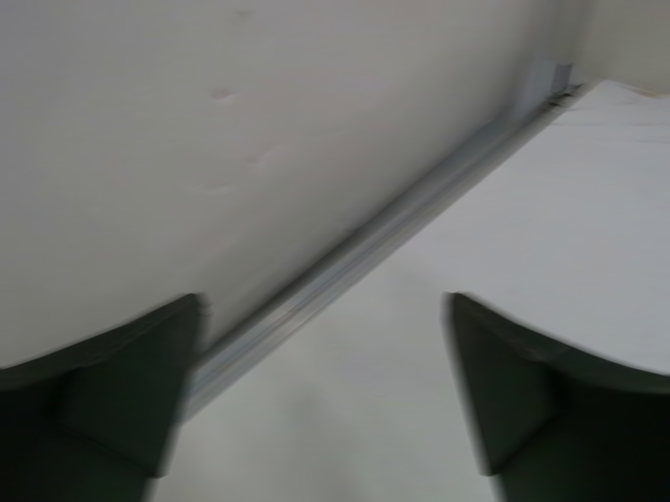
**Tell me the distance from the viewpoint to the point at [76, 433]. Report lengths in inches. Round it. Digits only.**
3

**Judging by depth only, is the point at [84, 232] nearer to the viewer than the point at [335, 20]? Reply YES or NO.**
YES

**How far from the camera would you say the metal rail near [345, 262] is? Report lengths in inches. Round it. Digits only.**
16

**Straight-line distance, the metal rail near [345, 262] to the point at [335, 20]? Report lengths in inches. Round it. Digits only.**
8

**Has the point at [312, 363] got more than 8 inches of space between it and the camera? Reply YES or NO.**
YES

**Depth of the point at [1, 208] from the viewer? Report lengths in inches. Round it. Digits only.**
9

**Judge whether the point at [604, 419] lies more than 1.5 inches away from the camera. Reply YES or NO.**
YES

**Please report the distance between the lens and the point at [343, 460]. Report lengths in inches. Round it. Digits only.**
10

